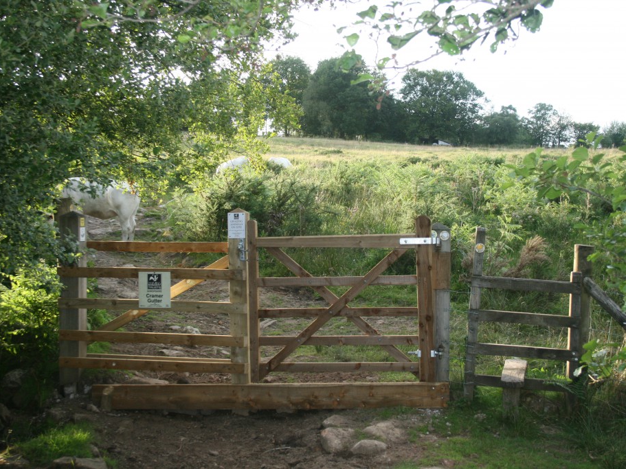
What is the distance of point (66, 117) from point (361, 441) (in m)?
4.40

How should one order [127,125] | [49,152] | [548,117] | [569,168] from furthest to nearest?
1. [548,117]
2. [127,125]
3. [49,152]
4. [569,168]

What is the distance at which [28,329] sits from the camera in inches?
284

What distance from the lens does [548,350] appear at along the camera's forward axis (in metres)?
5.82

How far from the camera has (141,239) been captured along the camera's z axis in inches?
528

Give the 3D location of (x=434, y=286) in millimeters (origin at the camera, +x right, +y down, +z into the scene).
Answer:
(1181, 507, 5956)

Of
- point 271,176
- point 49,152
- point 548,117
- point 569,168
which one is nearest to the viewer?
point 569,168

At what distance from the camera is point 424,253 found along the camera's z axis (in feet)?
19.5

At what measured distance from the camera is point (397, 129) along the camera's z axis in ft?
175

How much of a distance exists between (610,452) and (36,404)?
5.47m

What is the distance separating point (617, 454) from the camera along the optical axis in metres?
4.95

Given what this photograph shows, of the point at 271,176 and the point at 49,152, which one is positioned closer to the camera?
the point at 49,152

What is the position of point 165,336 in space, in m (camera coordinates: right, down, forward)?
(-1.49, 1.03, 6.22)

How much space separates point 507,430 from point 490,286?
1326 mm

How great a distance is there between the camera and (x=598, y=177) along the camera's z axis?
11.6 ft

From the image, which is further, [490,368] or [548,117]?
[548,117]

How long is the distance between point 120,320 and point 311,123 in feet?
164

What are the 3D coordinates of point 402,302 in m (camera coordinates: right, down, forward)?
(1.44, 1.09, 9.86)

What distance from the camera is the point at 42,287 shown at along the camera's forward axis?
6286 mm

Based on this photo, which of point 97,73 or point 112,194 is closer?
point 97,73

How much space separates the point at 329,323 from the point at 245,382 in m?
3.06

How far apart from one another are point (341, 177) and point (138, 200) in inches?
250

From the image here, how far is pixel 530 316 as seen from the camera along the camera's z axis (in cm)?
582
